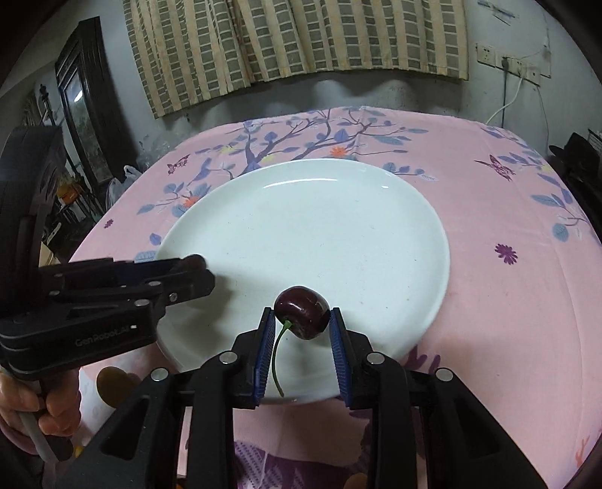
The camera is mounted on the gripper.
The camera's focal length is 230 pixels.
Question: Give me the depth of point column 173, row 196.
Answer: around 0.335 m

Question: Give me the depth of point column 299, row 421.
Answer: around 0.115 m

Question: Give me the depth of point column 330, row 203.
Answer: around 0.233 m

